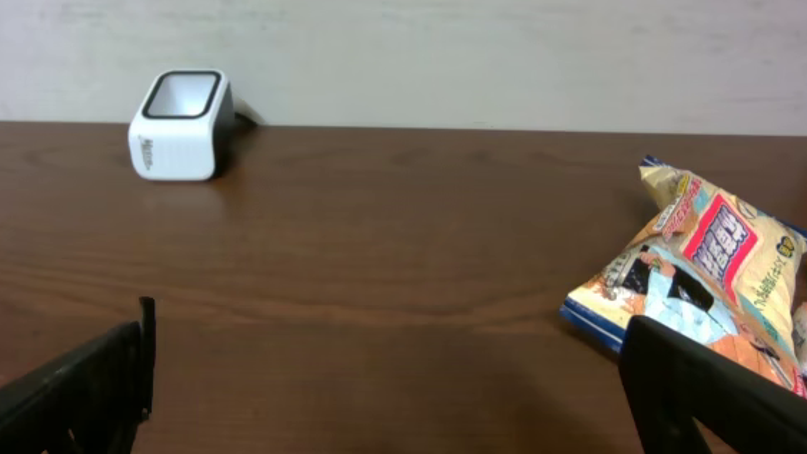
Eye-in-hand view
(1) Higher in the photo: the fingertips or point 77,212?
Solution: point 77,212
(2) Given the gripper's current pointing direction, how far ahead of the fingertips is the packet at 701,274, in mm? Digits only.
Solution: 174
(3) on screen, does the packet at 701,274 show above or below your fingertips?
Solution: above
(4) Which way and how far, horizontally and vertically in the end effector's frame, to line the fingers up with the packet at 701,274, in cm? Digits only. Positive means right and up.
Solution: +20.4, -9.6
